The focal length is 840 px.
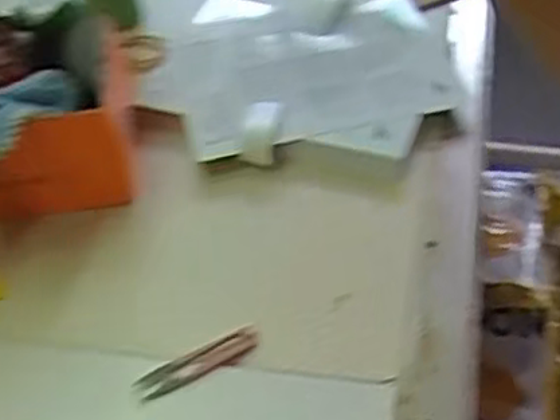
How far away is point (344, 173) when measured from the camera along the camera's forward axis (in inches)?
33.41

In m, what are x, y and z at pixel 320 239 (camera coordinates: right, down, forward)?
(0.038, 0.028, 0.783)

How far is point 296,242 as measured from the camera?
0.778 meters

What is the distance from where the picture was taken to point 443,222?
2.613 ft

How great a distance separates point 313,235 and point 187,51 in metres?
0.354

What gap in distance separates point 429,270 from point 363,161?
15.5 centimetres

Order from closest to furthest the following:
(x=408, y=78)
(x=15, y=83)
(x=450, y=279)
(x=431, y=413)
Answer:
(x=431, y=413) < (x=450, y=279) < (x=15, y=83) < (x=408, y=78)

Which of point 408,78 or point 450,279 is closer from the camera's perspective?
point 450,279

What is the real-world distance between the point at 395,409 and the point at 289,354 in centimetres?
10.0

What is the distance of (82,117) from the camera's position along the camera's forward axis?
2.468 ft

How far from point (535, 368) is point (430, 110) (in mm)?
515

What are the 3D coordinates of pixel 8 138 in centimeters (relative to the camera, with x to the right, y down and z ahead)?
(-23.1, -6.0, 73.4)

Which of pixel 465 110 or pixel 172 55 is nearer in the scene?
pixel 465 110

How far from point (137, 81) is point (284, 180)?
249 millimetres

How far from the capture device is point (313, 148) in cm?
87.3

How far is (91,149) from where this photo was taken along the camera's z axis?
2.615 ft

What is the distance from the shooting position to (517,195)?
1.374m

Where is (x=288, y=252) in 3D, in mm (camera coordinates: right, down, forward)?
(7, 39, 769)

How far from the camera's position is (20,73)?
850 millimetres

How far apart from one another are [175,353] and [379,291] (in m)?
0.186

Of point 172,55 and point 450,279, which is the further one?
point 172,55

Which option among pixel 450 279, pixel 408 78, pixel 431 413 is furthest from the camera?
pixel 408 78

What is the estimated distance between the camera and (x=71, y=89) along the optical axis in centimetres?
84.8
